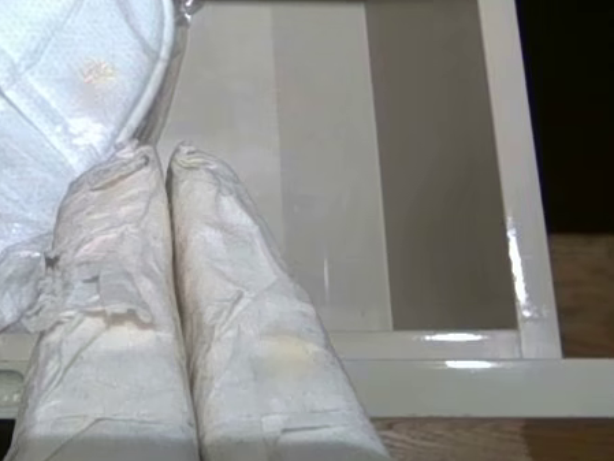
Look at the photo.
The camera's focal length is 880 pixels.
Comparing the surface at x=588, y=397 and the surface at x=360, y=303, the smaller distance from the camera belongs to the surface at x=588, y=397.
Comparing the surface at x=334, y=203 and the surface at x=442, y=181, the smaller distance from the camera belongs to the surface at x=442, y=181.
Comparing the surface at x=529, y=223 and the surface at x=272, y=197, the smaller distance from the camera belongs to the surface at x=529, y=223.
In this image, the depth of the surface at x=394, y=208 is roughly 51.1 cm.
